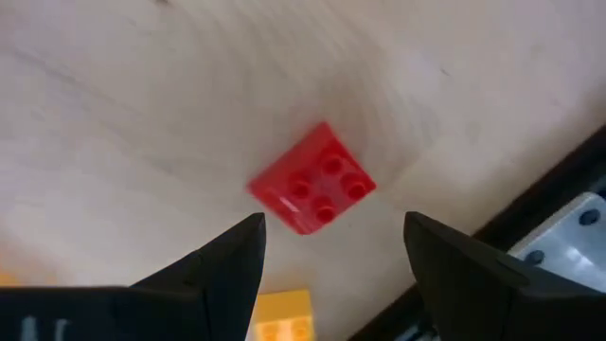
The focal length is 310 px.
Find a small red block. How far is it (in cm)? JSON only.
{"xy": [312, 189], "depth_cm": 13.5}
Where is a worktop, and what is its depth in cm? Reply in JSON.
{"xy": [114, 123], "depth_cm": 12.4}
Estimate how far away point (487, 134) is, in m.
0.15
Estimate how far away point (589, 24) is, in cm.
13.1
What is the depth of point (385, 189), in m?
0.16
